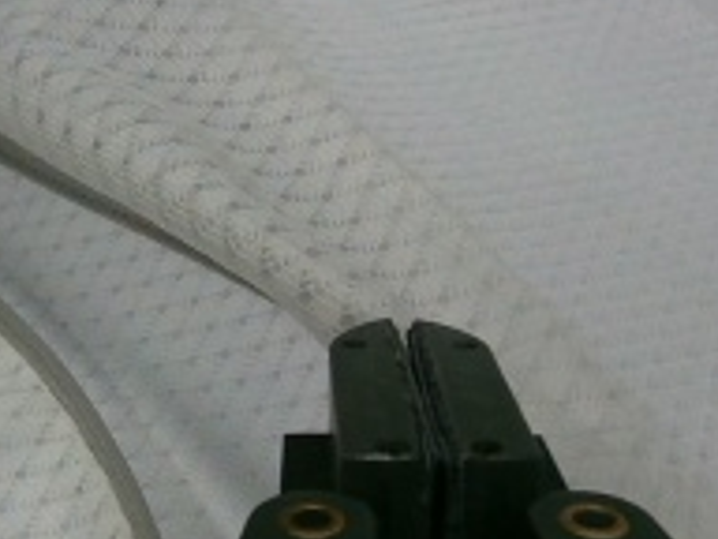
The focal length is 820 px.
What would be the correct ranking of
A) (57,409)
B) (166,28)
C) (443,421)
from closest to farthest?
(443,421), (57,409), (166,28)

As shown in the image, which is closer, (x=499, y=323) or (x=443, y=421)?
(x=443, y=421)

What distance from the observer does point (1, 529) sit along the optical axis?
0.460ft

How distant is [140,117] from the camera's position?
6.42 inches

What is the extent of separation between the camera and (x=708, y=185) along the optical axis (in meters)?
0.201

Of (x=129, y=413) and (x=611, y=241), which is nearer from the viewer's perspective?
(x=129, y=413)

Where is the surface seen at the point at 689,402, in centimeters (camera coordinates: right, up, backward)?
(6.7, -2.7, -16.5)

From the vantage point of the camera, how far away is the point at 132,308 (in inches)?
6.49

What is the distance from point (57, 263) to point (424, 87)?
10.2cm

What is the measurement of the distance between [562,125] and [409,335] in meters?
0.112

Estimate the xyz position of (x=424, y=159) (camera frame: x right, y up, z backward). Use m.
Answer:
(0.016, 0.026, -0.200)

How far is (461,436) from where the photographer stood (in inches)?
3.20

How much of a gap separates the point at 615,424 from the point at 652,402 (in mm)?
18

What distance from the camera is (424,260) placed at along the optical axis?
0.524 ft

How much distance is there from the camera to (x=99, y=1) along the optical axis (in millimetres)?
174

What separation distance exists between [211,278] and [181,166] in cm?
2.5

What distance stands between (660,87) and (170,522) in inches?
6.53

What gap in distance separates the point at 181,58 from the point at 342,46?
0.059m

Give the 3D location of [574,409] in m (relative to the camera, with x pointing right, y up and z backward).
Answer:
(0.039, -0.026, -0.148)

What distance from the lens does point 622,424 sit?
6.05 inches

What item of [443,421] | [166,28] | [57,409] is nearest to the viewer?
[443,421]

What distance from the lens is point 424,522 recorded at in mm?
79
